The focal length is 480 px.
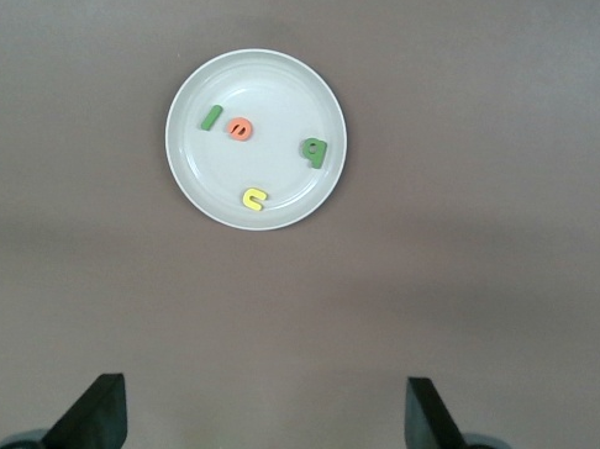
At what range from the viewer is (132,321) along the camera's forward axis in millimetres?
610

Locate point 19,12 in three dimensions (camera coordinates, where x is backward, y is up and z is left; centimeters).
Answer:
(-50.7, 22.9, 30.3)

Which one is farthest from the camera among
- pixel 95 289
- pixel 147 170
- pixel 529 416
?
pixel 529 416

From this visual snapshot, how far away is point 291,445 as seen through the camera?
660 mm

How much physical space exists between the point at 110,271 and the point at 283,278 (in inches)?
8.42

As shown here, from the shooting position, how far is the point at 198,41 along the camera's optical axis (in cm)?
51.6

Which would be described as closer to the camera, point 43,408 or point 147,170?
point 147,170

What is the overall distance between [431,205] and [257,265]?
222 millimetres

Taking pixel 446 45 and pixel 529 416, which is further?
pixel 529 416

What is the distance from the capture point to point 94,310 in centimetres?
60.6

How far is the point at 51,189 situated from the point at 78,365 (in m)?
0.24

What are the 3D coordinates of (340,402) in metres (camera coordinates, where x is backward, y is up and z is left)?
(-0.640, -0.237, -0.053)

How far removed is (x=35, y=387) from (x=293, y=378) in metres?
0.34

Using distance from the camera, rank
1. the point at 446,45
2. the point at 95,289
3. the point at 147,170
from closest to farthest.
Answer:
the point at 446,45 < the point at 147,170 < the point at 95,289

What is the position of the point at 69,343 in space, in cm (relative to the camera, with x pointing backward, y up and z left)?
(-61.9, -15.4, 29.8)

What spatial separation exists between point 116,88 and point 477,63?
0.40 meters

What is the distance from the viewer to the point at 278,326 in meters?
0.61

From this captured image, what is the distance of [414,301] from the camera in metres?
0.60

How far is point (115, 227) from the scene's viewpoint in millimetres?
576

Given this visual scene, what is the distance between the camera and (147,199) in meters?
0.57

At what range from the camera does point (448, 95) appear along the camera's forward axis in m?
0.53

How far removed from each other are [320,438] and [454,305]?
10.22 inches

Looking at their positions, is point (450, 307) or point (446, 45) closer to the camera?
point (446, 45)
